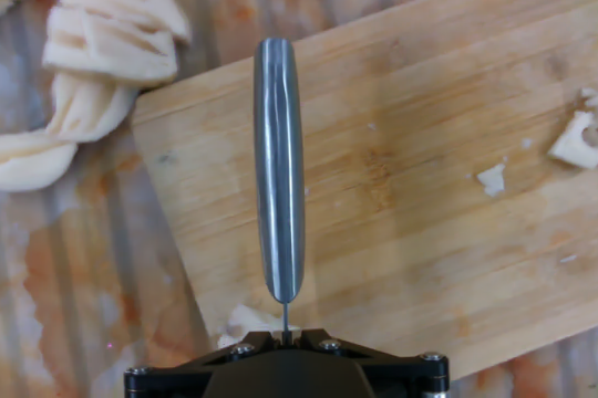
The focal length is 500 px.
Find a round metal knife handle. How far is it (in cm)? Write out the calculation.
Location: (278, 117)
Opposite edges: (273, 38), (285, 302)
Apparent span = sqrt((285 - 273)^2 + (302 - 38)^2) = 264 px
Physical span: about 8.7 cm
Depth = focal length * physical span / apparent span = 500 * 8.7 / 264 = 16.5 cm
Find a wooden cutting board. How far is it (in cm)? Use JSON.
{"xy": [460, 272], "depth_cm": 32.2}
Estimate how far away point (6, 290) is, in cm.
33.1
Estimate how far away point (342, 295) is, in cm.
31.9
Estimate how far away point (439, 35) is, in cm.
31.8
